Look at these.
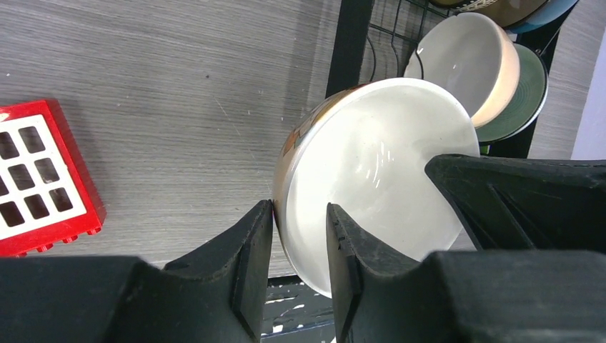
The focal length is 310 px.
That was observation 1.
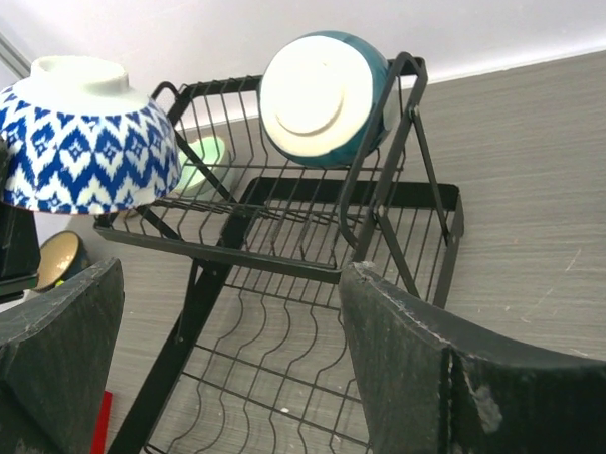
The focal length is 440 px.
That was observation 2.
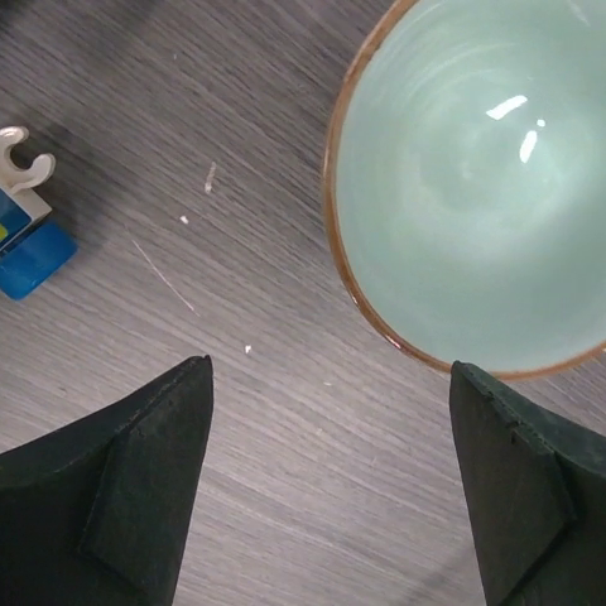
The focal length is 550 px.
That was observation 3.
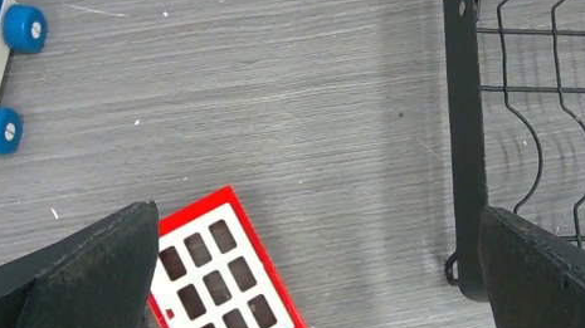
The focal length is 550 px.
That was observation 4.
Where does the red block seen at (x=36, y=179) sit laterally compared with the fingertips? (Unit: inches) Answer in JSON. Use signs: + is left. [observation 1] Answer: {"left_in": 7.0}
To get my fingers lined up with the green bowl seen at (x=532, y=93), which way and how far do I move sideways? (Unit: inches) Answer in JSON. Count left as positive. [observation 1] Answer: {"left_in": -9.2}
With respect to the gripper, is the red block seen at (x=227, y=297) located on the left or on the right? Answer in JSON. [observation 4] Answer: {"estimate": "left"}
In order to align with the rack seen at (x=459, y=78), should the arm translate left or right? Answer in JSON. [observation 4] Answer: {"estimate": "right"}
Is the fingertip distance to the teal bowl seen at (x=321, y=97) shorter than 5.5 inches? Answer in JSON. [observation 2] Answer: {"estimate": false}
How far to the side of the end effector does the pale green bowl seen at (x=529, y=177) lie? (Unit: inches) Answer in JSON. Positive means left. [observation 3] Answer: {"left_in": -2.7}
